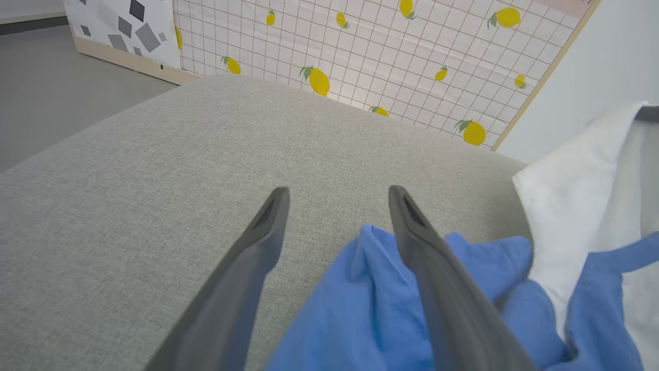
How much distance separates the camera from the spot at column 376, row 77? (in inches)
33.5in.
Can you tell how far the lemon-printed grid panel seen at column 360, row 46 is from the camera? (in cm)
80.6cm.
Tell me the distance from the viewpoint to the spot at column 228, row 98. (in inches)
13.5in.
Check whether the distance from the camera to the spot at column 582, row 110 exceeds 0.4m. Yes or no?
Yes.
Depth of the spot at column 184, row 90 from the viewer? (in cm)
35.5cm.
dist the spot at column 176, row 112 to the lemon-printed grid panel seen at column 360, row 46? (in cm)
67.6cm.
